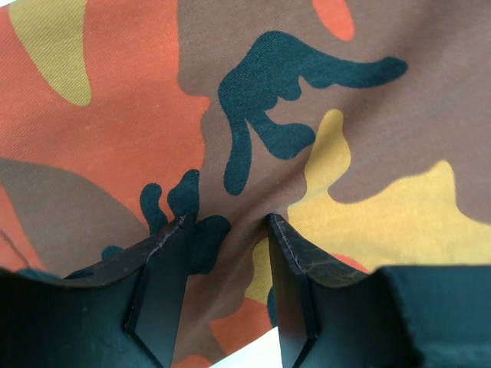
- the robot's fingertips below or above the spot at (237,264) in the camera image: above
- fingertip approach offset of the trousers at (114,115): 26 millimeters
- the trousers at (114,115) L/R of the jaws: left
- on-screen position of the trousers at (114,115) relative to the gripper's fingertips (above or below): above
